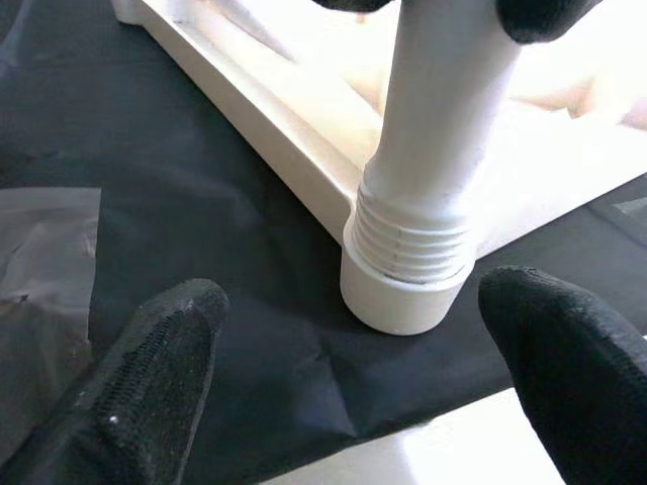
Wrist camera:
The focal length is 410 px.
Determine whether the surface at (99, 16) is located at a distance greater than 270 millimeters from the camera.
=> yes
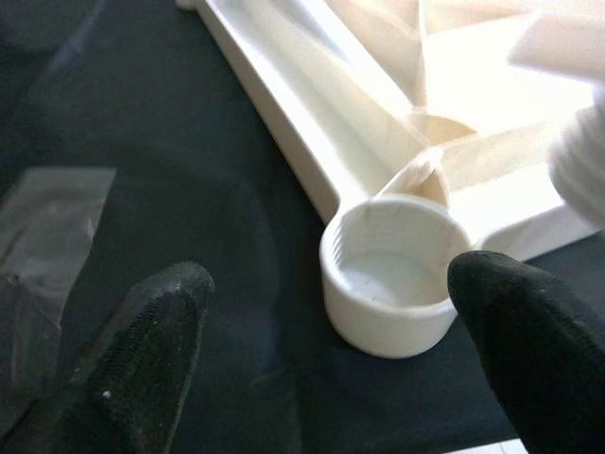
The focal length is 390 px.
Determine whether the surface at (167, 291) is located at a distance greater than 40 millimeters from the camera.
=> yes
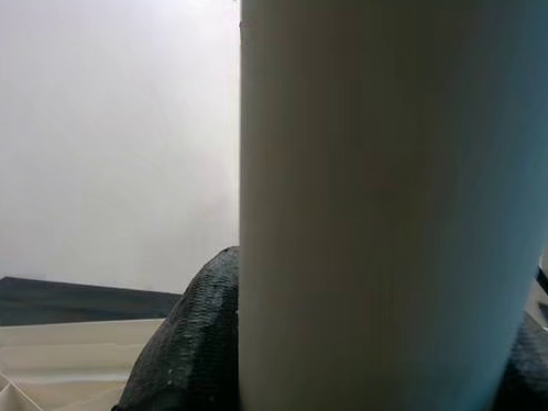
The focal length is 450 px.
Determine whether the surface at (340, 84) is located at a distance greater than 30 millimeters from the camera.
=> yes
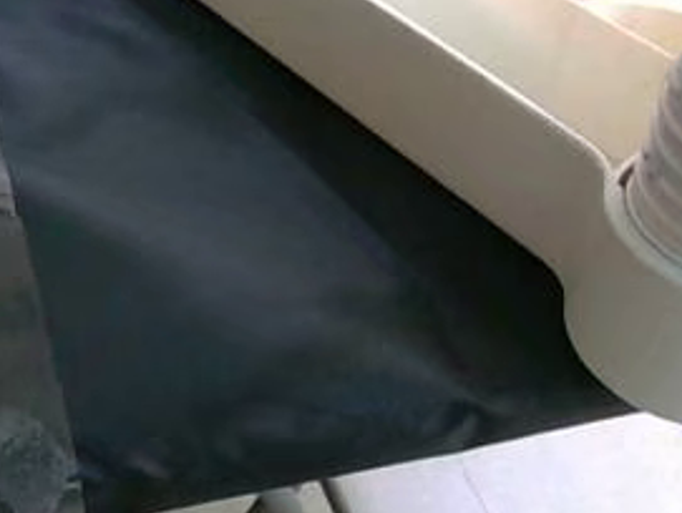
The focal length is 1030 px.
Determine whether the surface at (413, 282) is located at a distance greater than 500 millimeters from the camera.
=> no
